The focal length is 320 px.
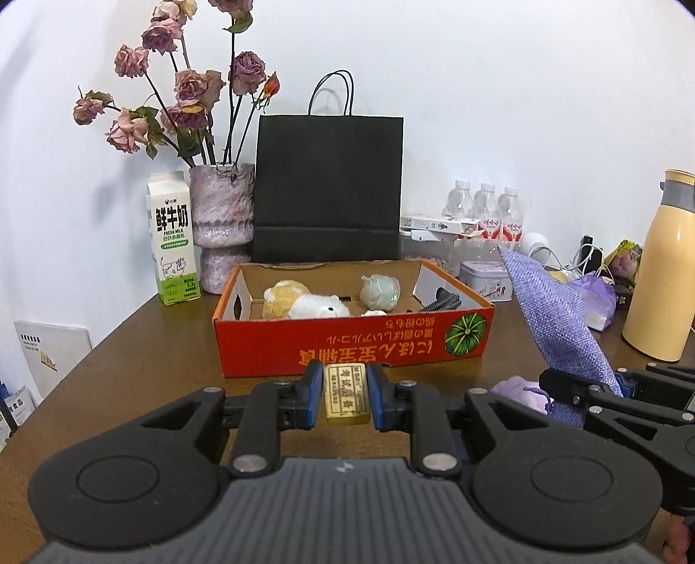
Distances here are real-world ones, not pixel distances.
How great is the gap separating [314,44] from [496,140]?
451 mm

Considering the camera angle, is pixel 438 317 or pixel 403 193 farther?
pixel 403 193

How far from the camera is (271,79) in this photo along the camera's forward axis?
0.380 metres

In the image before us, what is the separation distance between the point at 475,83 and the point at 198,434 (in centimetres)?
78.2

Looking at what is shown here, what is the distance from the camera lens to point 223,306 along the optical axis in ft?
1.164

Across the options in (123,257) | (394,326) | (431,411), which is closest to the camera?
(431,411)

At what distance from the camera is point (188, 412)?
0.267 ft

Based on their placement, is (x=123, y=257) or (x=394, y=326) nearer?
(x=394, y=326)

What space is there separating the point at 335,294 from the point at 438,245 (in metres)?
0.213

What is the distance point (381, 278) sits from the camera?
519mm

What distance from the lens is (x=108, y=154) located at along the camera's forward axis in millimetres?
573

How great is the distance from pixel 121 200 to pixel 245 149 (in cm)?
33.1

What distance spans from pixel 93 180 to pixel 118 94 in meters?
0.221

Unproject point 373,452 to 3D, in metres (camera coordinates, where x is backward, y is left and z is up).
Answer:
(-0.249, -0.023, -0.138)

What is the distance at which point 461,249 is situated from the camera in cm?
64.7

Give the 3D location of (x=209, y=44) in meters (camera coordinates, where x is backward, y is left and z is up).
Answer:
(-0.514, 0.299, 0.536)

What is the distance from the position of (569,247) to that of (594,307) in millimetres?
324

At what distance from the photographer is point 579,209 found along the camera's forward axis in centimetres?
68.1

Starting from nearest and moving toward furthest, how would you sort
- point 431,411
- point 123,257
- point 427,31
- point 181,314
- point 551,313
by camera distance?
point 431,411
point 551,313
point 181,314
point 427,31
point 123,257

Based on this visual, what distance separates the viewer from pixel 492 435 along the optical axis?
6.7 cm

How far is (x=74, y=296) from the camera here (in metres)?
0.679

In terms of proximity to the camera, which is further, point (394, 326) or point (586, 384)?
point (394, 326)

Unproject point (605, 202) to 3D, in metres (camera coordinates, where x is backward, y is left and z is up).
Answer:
(-0.674, -0.732, 0.244)
